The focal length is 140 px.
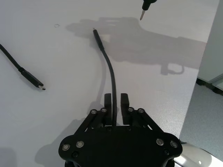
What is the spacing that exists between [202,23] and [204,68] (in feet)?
3.465

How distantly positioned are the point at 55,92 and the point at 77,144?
91mm

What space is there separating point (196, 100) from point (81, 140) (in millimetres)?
1429

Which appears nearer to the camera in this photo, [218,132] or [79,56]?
[79,56]

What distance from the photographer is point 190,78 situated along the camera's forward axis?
25.7cm

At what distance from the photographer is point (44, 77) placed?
0.178 m

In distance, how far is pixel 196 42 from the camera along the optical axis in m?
0.315

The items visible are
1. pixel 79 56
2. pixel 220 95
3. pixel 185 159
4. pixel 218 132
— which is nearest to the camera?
pixel 79 56

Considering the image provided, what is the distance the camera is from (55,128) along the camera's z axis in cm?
15.4

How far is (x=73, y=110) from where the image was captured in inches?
6.63

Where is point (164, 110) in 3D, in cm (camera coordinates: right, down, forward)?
(8.0, 4.0, 20.7)

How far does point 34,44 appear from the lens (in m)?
0.198

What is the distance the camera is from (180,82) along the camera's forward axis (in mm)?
244

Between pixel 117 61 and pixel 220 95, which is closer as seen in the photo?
pixel 117 61

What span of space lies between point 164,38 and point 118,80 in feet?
0.528

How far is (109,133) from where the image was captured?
0.112 metres

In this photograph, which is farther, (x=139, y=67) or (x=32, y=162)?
(x=139, y=67)

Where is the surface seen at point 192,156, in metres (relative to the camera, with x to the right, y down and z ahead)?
(0.399, 0.358, 0.668)

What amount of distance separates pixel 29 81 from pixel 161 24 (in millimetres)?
292

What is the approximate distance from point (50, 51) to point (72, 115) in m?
0.101

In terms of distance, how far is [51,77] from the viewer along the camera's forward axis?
0.595 ft

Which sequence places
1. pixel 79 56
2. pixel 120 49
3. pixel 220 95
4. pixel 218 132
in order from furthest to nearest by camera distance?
pixel 220 95, pixel 218 132, pixel 120 49, pixel 79 56

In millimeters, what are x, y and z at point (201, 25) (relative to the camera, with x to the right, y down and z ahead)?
(236, -154, 354)
